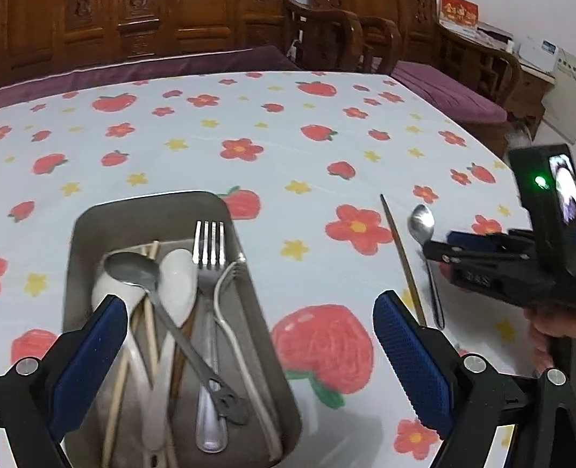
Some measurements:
1. What's the camera's distance to the spot at pixel (106,429), in centimetres? Round it.
The spot at pixel (106,429) is at a depth of 16 cm.
2. Order the spot at pixel (271,194) and the metal tray at pixel (150,211) by distance to the camera: which is closest?
Of the spot at pixel (271,194) and the metal tray at pixel (150,211), the lower depth value goes to the metal tray at pixel (150,211).
3. depth check: the spot at pixel (80,79) beyond the spot at pixel (197,334)?
yep
4. Tell me the distance from the viewpoint to the spot at pixel (261,313). Answer in centimetres. Round it.
The distance from the camera to the spot at pixel (261,313) is 19 cm.
5. Check whether the distance from the camera to the spot at pixel (207,303) is below 20 cm.
nope
6. What's the camera's distance to the spot at pixel (144,149), in centimetres? Round it.
The camera sees the spot at pixel (144,149) at a depth of 39 cm.
